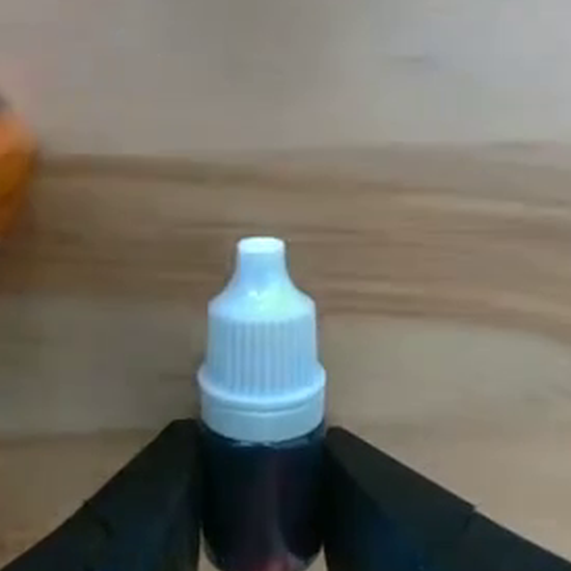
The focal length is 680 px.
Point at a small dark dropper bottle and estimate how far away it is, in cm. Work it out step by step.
Position in the image: (262, 372)
Endpoints: (202, 409), (322, 409)
Size in pixels = 322 - 202 = 120 px
Real size ≈ 1.6 cm
Distance from the camera = focal length * real size / size in pixels = 680 * 1.6 / 120 = 9.1 cm
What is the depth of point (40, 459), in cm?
11.3
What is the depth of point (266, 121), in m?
0.09
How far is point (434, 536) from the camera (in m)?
0.07
